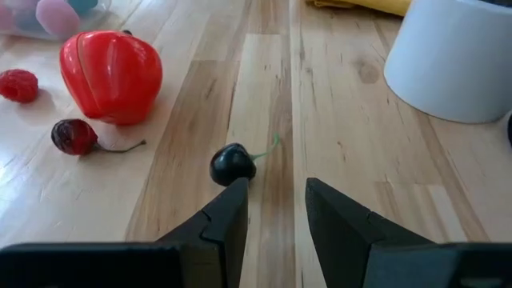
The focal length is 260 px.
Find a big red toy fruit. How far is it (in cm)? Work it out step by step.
Pixel: (112, 75)
Edges: (111, 30), (111, 122)
Size in the image = 122 - 30 = 92 px
Actual size: about 5.6 cm
Depth = focal length * actual size / size in the image = 260 * 5.6 / 92 = 15.8 cm
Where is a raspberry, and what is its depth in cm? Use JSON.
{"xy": [18, 84], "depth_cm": 18.6}
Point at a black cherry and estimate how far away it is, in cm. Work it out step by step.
Pixel: (233, 163)
Edges: (241, 144), (250, 179)
Size in the image = sqrt((250 - 241)^2 + (179 - 144)^2) = 36 px
Actual size: about 2.0 cm
Depth = focal length * actual size / size in the image = 260 * 2.0 / 36 = 14.4 cm
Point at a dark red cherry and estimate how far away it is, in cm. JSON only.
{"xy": [74, 136], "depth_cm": 15.4}
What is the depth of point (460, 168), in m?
0.158
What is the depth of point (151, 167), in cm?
15.9
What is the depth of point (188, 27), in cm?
27.0
